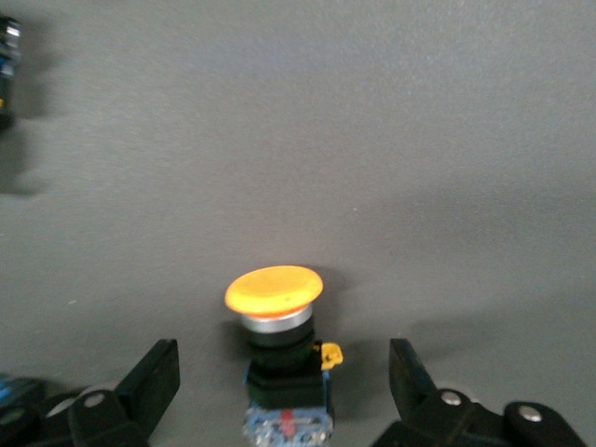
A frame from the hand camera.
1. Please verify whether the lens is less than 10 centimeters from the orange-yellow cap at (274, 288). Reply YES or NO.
NO
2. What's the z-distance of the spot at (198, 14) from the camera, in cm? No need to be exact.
The distance between the lens and the spot at (198, 14) is 15 centimeters.
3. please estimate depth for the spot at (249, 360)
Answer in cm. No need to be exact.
The camera sees the spot at (249, 360) at a depth of 17 centimeters.
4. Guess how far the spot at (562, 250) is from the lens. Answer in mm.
The z-distance from the camera to the spot at (562, 250) is 158 millimeters.
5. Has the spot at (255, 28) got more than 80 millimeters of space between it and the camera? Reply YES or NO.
YES
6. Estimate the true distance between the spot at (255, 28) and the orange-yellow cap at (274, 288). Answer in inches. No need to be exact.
The segment joining the spot at (255, 28) and the orange-yellow cap at (274, 288) has a length of 4 inches.
